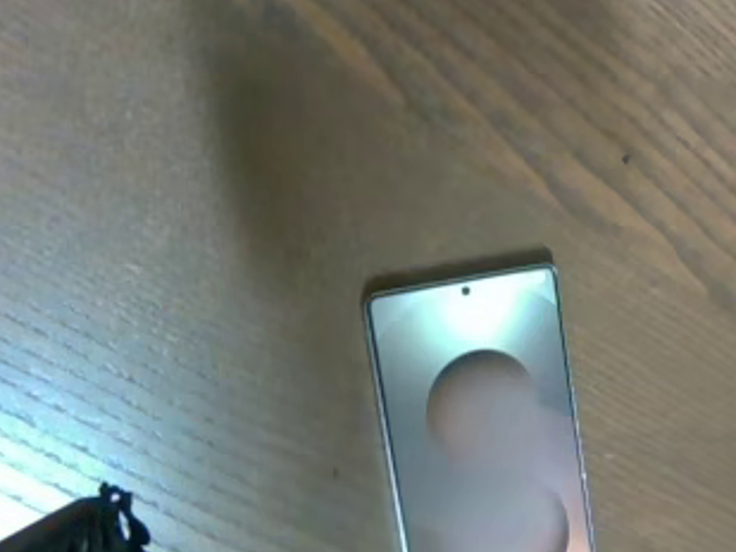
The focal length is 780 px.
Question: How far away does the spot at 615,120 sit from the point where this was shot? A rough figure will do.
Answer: 317 millimetres.

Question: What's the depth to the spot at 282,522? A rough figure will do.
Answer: 291 millimetres.

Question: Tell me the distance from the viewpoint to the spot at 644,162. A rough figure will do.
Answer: 321 millimetres.

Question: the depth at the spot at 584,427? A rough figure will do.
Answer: 318 millimetres.

